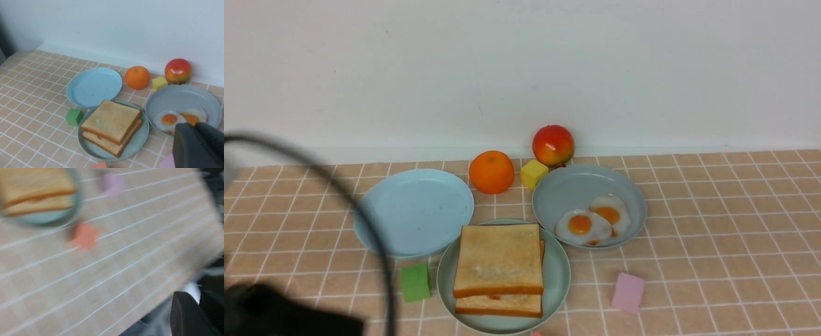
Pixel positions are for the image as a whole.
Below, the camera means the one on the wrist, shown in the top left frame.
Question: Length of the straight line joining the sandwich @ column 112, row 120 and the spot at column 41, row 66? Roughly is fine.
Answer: 470 millimetres

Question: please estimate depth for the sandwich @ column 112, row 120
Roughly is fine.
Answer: 534 millimetres

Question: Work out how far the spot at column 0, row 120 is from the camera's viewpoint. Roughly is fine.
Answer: 671 millimetres

